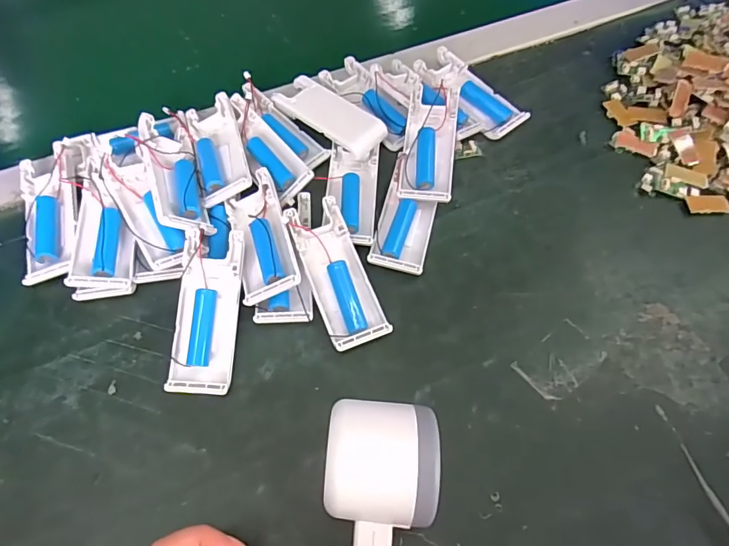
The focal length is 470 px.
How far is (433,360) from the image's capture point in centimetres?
31.0

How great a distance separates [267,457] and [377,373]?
0.280 ft

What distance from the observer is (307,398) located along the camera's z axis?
293mm

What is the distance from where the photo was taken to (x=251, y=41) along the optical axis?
452 mm

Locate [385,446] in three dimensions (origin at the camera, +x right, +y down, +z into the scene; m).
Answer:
(0.009, 0.084, 0.230)

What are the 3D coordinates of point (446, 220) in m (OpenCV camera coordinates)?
(0.061, -0.041, 0.364)

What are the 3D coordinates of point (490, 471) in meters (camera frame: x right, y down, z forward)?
(0.072, 0.116, 0.282)

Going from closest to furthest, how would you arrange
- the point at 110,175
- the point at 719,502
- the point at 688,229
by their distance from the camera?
the point at 719,502, the point at 110,175, the point at 688,229

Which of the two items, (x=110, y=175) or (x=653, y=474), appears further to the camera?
(x=110, y=175)

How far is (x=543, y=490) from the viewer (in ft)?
0.914

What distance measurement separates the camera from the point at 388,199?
365 millimetres

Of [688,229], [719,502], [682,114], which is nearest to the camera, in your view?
[719,502]

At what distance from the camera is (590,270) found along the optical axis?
0.349 metres

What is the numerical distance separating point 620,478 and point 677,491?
3.1cm

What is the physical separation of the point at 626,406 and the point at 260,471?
8.93 inches

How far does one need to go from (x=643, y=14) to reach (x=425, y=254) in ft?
1.218

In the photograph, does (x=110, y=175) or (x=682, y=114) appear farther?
(x=682, y=114)

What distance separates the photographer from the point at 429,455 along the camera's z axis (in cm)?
22.8

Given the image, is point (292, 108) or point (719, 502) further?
point (292, 108)

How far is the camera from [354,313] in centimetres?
31.1

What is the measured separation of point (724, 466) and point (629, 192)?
20.0 centimetres

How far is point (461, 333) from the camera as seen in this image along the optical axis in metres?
0.321

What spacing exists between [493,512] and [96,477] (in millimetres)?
227
